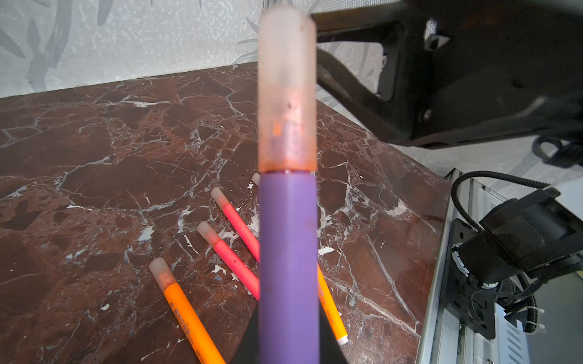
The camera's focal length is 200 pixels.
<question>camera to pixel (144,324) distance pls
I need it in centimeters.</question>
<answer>Maybe 20.3 centimeters.</answer>
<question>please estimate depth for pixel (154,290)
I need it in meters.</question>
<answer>Looks like 0.224 meters.</answer>
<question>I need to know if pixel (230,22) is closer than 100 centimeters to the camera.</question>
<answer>Yes.</answer>
